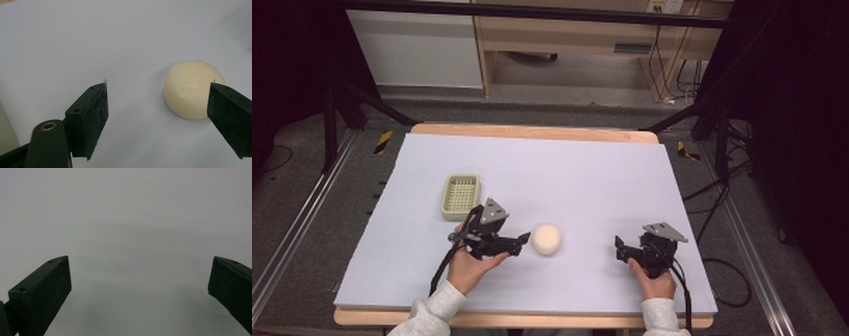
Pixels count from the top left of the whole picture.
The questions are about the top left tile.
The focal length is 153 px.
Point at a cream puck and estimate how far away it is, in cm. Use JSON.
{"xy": [193, 87], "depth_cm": 15.3}
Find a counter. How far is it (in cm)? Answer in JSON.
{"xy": [80, 42], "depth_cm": 23.2}
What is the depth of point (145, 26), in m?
0.262
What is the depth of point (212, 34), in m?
0.260
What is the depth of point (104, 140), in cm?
15.4
